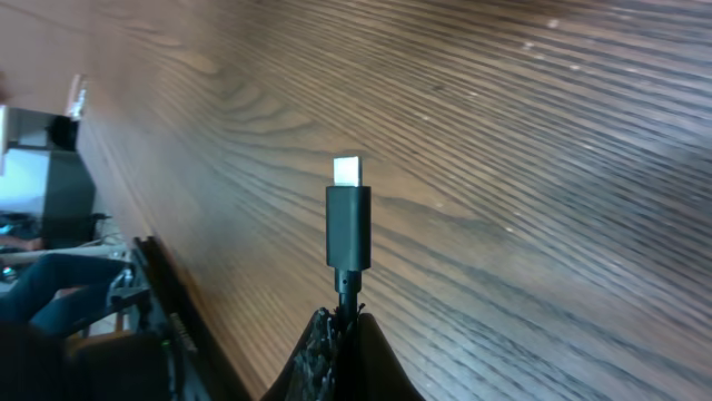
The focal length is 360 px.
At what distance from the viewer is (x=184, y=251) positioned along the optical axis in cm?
35.2

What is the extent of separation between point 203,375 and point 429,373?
18.7 centimetres

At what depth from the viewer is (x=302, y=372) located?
0.203 ft

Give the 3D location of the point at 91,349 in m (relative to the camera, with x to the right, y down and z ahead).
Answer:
(-0.188, 0.108, 0.257)

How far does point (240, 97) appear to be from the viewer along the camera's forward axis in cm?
28.6

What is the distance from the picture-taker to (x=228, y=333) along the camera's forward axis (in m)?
0.292

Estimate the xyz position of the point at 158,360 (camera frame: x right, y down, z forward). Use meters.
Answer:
(-0.149, 0.123, 0.274)

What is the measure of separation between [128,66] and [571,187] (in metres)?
0.540

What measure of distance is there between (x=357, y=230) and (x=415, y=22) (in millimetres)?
135

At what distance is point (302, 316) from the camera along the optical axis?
232mm

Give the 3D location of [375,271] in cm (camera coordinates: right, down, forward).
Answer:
(1.2, 3.8, 19.2)

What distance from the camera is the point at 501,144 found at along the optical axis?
14.9 cm

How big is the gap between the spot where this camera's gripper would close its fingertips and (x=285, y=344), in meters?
0.167

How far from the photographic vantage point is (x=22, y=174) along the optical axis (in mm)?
3326

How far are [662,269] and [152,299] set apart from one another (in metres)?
0.358

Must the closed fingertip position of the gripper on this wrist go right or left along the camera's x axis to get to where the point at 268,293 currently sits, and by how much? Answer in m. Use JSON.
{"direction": "left", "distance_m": 0.060}

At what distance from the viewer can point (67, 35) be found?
597mm

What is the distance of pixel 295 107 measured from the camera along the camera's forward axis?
0.785 ft

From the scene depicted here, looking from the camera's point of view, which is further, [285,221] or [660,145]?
[285,221]

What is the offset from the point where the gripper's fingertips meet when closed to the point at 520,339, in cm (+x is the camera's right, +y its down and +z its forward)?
(6.7, 2.1, 4.8)

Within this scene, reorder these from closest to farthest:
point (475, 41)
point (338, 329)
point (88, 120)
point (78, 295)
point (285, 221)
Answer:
point (338, 329), point (475, 41), point (285, 221), point (88, 120), point (78, 295)

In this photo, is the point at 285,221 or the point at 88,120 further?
the point at 88,120

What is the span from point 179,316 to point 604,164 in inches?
12.75

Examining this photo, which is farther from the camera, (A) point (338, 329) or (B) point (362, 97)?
(B) point (362, 97)

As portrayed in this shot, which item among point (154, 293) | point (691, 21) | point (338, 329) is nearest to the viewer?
point (338, 329)

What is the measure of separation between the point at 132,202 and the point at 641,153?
0.504 meters

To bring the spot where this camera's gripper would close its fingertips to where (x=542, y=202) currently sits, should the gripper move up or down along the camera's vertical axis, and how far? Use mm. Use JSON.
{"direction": "up", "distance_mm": 34}
